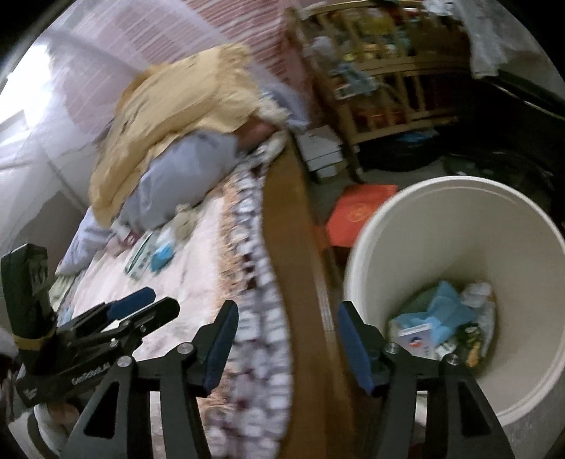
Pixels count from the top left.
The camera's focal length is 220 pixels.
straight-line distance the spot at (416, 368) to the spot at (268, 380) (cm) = 12
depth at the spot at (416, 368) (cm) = 6
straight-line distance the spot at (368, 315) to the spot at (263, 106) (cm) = 42
